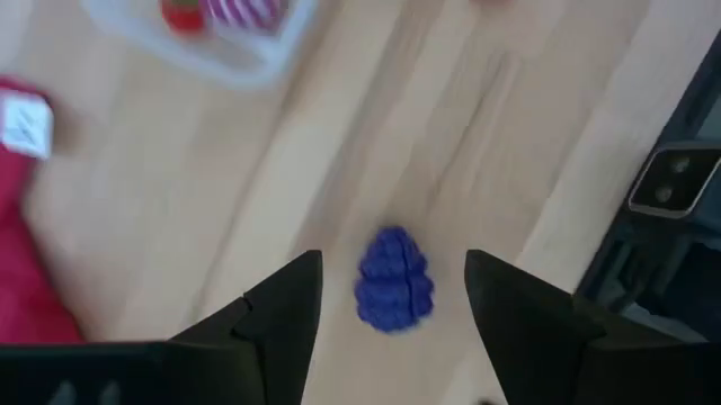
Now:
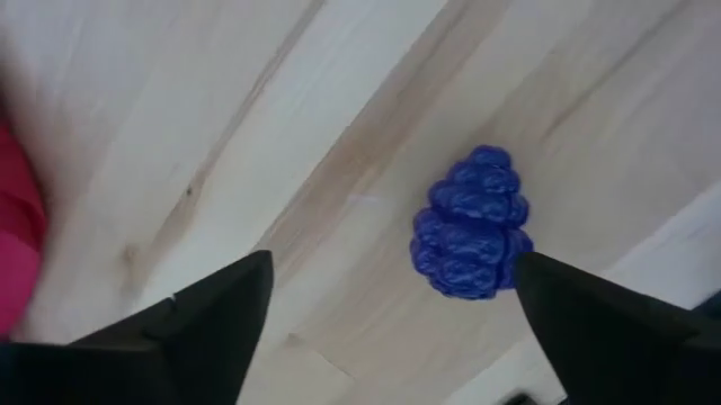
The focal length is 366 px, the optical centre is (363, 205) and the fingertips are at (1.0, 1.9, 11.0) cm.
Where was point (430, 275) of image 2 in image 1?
[370, 320]
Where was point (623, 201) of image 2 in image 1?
[491, 238]
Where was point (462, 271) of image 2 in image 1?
[388, 313]
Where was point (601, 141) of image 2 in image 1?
[461, 203]
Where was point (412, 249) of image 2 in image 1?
[357, 308]
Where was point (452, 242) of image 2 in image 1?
[377, 296]
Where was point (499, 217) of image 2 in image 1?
[402, 273]
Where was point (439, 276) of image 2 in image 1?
[375, 319]
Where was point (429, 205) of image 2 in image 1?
[361, 276]
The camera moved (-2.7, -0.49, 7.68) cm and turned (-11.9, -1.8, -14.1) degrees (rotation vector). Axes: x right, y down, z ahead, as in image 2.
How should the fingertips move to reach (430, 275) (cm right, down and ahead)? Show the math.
In image 1: (370, 320)
Lens distortion: small
With the camera's turn undone = (370, 320) rotated by (11.9, 1.8, 14.1) degrees = (363, 241)
Disparity in x = 363 - 430 = -67 px
Pixels from centre = 363 - 363 = 0 px
Depth = (focal length * move right - pixels from centre * move ahead) / disparity = (366 * (-2.7) - 0 * 7.68) / (-67) = (-988.2 - 0) / (-67) = -988.2 / (-67) = 14.7 cm
Right of the camera = (x - centre x) * depth / focal length = (430 - 363) * 14.7 / 366 = 2.7 cm
Down from the camera = (y - centre y) * depth / focal length = (275 - 205) * 14.7 / 366 = 2.8 cm
From the fingertips = (right, down, depth) - fingertips = (2.7, 2.8, 14.7) - (1.0, 1.9, 11.0) = (1.7, 0.9, 3.7) cm
Would the fingertips close on that exact spot? no
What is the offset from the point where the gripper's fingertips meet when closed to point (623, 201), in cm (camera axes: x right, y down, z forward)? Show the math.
In image 1: (491, 238)
Lens distortion: small
With the camera's turn undone = (491, 238) rotated by (11.9, 1.8, 14.1) degrees = (500, 194)
Disparity in x = 500 - 623 = -123 px
Pixels from centre = 500 - 363 = 137 px
Depth = (focal length * move right - pixels from centre * move ahead) / disparity = (366 * (-2.7) - 137 * 7.68) / (-123) = (-988.2 - 1052.16) / (-123) = -2040.36 / (-123) = 16.6 cm
Right of the camera = (x - centre x) * depth / focal length = (623 - 363) * 16.6 / 366 = 11.8 cm
Down from the camera = (y - centre y) * depth / focal length = (201 - 205) * 16.6 / 366 = -0.2 cm
From the fingertips = (right, down, depth) - fingertips = (11.8, -0.2, 16.6) - (1.0, 1.9, 11.0) = (10.8, -2.1, 5.6) cm
Would the fingertips close on that exact spot? no
